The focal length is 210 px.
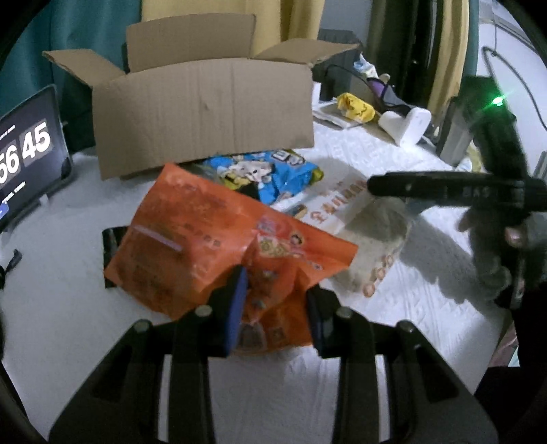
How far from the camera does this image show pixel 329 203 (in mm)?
178

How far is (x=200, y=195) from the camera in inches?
4.94

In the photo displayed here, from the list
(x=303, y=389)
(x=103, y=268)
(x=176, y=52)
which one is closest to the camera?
(x=303, y=389)

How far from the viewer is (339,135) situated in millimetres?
360

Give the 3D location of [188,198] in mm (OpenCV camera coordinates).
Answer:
(-52, -14, 123)

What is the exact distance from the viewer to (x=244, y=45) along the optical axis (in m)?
0.327

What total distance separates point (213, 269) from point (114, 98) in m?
0.197

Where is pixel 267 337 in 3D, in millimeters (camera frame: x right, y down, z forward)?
(-2, 58, 94)

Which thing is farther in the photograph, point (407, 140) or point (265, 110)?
point (407, 140)

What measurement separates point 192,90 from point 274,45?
0.323m

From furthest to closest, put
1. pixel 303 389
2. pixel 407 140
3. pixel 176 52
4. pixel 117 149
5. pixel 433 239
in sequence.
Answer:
pixel 407 140
pixel 176 52
pixel 433 239
pixel 117 149
pixel 303 389

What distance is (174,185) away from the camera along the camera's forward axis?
125 mm

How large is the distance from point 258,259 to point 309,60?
28.1 centimetres

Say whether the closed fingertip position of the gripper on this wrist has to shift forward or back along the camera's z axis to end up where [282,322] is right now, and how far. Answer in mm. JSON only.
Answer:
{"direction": "back", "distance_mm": 36}

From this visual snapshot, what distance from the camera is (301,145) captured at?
0.254 metres

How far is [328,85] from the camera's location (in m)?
0.428

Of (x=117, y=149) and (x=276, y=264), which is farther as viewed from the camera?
(x=117, y=149)

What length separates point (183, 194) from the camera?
12.4 cm

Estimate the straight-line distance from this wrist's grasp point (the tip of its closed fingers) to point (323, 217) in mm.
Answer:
68

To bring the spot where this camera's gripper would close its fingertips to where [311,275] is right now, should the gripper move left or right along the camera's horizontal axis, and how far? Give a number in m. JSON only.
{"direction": "right", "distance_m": 0.020}

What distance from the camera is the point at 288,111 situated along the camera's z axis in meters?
0.227

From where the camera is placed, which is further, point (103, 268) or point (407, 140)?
point (407, 140)

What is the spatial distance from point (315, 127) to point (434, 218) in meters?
0.277

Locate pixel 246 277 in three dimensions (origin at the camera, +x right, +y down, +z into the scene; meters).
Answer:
(-0.014, 0.030, 0.108)

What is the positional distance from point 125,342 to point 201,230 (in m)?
0.076

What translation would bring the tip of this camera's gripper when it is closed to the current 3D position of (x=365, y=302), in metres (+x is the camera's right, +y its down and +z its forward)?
(0.070, 0.025, 0.007)

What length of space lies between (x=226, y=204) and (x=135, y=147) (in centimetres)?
13.5
